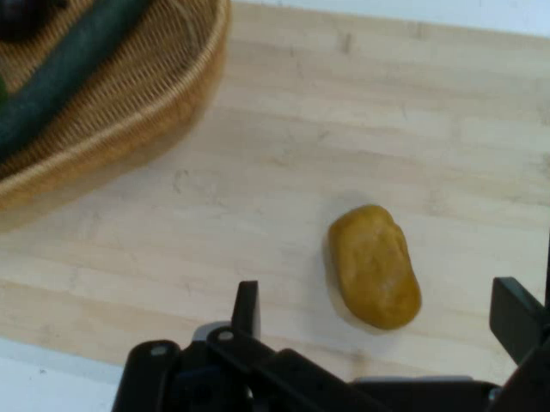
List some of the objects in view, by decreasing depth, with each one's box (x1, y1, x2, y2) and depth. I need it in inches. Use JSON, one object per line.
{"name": "wicker basket", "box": [0, 0, 229, 209], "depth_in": 19.2}
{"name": "green cucumber", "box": [0, 0, 153, 161], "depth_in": 18.0}
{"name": "yellow potato", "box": [328, 206, 421, 330], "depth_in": 14.4}

